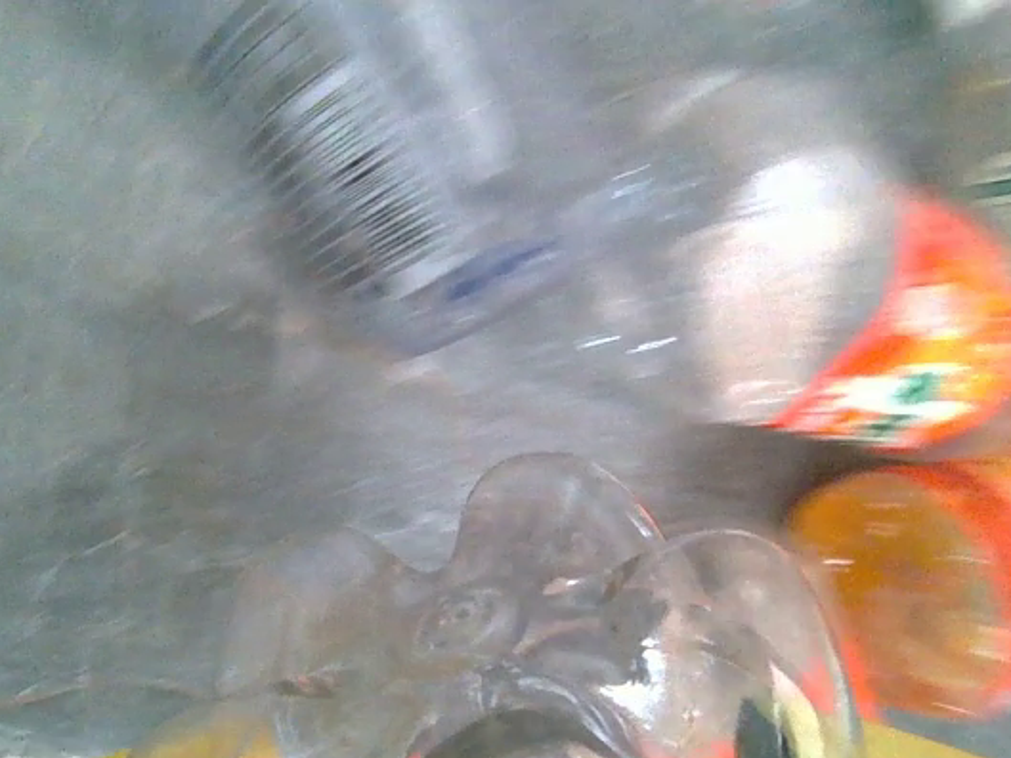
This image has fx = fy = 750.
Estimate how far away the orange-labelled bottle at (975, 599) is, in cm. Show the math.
Real span ≈ 5.6 cm
Edges: (954, 463), (992, 708)
Span in pixels = √((992 − 954)² + (708 − 463)²) = 248 px
Distance = focal length × real span / span in pixels = 750 × 5.6 / 248 = 16.9 cm
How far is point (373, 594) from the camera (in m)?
0.165
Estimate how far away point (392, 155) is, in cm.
10.7
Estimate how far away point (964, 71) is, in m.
0.193
